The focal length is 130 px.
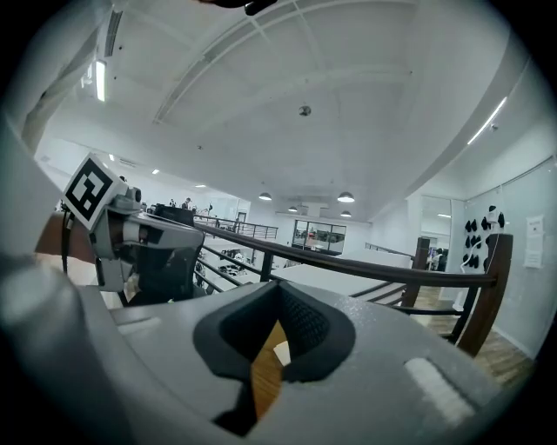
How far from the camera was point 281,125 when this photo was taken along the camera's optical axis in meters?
2.661

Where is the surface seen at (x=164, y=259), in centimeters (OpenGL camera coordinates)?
(-16.5, -5.9, -14.9)

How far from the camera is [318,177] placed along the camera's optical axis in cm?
448.3

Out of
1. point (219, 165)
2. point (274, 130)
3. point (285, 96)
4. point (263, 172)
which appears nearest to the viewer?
point (285, 96)

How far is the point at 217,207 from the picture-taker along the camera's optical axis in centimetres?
543.9

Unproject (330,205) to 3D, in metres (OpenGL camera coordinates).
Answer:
(2.480, 0.622, -5.979)

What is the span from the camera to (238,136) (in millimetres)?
3108

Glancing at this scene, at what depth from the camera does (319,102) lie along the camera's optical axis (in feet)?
6.365

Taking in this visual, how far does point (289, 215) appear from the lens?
6838mm

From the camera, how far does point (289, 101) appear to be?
202.4 centimetres

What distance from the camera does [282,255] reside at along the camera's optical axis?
808mm

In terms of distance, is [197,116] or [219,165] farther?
[219,165]

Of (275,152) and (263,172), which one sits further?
(263,172)

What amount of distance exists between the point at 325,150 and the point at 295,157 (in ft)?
3.064

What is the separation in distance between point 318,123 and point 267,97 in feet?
3.977

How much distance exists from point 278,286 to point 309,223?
6.610 meters

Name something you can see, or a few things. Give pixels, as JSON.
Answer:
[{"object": "case", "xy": [282, 352]}]

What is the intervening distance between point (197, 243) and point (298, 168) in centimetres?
447.1
